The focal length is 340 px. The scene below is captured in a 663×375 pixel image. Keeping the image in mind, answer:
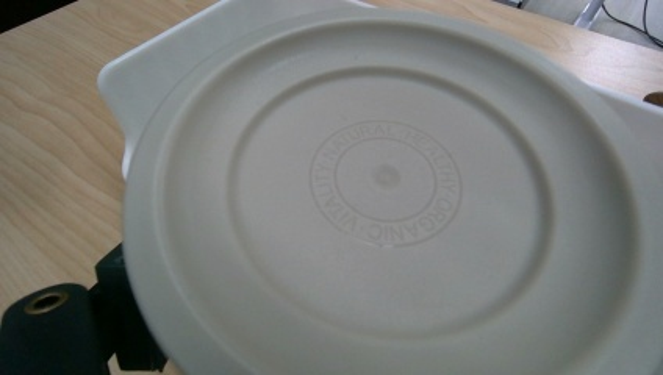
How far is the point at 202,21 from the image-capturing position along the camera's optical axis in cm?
17.7

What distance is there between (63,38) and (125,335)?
38.7cm

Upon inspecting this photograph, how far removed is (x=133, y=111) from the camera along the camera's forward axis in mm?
168

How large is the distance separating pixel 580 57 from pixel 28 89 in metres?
0.491

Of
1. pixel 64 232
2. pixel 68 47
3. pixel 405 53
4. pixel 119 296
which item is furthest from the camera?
pixel 68 47

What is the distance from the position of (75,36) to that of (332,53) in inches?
14.02

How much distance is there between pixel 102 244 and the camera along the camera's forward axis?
0.203 meters

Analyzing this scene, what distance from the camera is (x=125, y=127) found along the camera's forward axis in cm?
16.7

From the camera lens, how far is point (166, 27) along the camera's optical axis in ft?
1.108

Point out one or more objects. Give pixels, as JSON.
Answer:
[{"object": "cream lid", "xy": [383, 194]}]

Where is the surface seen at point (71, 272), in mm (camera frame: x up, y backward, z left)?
(-49, -193, 149)

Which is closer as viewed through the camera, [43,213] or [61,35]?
[43,213]

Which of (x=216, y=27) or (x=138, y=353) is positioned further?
(x=216, y=27)

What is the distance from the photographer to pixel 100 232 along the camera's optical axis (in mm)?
207

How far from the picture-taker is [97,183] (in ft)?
0.749

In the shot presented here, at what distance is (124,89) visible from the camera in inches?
6.28

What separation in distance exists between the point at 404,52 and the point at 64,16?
1.350 feet

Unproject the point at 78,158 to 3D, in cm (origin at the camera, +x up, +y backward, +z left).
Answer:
(2.0, -24.1, 18.0)
